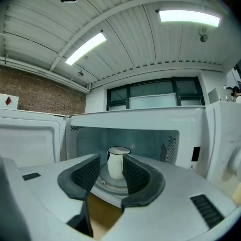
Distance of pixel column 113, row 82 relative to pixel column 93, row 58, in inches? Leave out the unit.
46.1
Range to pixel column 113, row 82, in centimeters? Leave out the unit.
265.0
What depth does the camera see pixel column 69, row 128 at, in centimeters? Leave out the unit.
18.3
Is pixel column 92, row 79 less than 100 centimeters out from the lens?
No.
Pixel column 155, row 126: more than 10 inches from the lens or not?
No.
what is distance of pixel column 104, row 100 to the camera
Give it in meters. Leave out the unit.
2.888
